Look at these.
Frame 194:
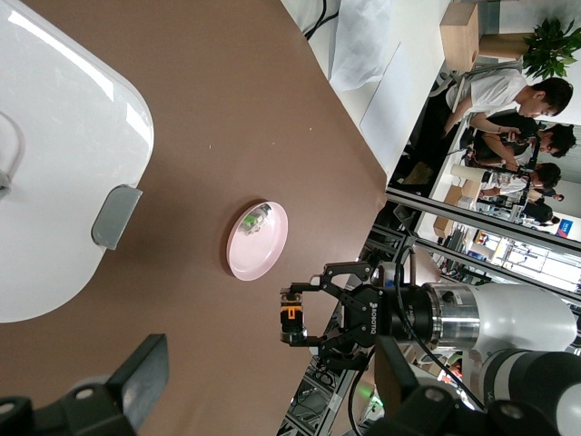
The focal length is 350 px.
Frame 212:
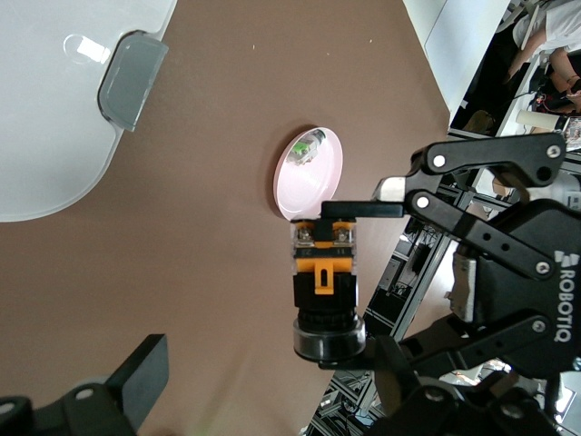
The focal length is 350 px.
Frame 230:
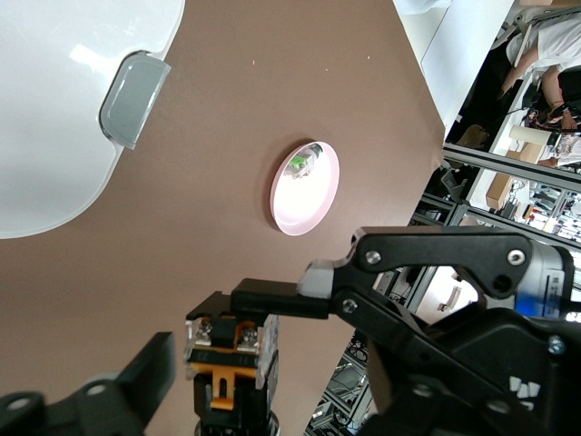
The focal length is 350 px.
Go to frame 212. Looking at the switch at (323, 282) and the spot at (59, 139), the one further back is the spot at (59, 139).
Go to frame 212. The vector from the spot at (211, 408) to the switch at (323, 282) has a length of 26.5 inches.
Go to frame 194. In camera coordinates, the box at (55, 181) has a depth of 11.4 inches.
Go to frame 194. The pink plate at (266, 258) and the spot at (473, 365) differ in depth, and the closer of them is the spot at (473, 365).
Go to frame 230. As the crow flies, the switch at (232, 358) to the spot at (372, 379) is 2.2 inches.
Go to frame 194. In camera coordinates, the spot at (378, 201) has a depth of 50.9 inches.
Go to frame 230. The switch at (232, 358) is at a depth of 5.1 inches.
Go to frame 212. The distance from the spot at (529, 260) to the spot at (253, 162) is 17.2 inches.
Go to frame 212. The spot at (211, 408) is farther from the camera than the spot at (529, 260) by 21.3 inches.
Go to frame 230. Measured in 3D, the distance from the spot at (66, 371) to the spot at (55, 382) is 0.6 inches.
